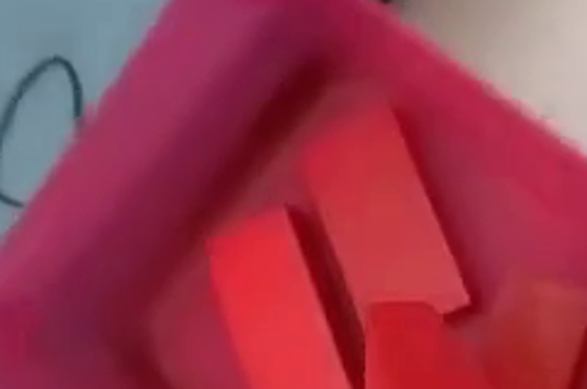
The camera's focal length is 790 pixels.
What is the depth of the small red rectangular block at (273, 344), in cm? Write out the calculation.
Real span ≈ 2.8 cm
Edges: (237, 357), (329, 325)
Span in the image = √((329 - 237)² + (357 - 325)²) = 97 px
Distance from the camera = focal length · real span / span in the image = 790 · 2.8 / 97 = 22.8 cm
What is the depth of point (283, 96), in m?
0.223
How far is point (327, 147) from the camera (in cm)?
22.1
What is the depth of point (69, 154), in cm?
18.1
